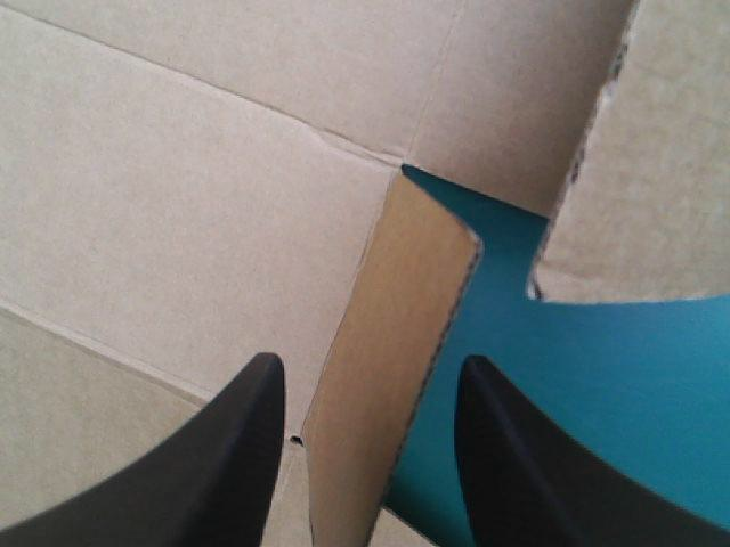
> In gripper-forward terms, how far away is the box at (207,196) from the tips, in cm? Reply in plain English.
The fingertips would draw level with the box at (207,196) after a forward move of 8.1 cm.
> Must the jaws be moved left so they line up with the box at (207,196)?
yes
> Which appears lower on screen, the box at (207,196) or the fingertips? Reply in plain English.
In the 2D image, the fingertips appear lower than the box at (207,196).
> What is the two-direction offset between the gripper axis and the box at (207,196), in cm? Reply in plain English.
To line the gripper up with the box at (207,196) in its own frame, it should move 5.4 cm to the left and 2.2 cm up.
